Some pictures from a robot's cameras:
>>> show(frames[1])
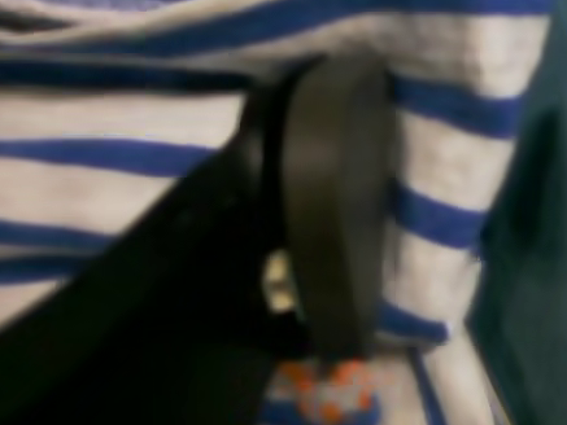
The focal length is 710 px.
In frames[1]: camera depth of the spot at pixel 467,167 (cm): 9.9
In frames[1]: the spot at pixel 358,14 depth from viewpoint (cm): 9.8
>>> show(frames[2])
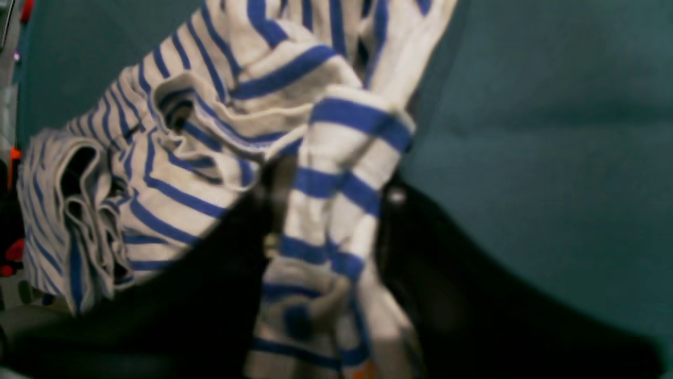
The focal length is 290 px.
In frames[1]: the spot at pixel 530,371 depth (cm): 13.9
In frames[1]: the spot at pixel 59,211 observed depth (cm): 13.0
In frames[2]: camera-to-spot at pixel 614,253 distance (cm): 8.2
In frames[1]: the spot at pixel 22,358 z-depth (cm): 7.1
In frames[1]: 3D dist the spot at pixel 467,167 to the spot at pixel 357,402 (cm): 4.4
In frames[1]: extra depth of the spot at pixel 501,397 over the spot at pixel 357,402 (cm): 2.5
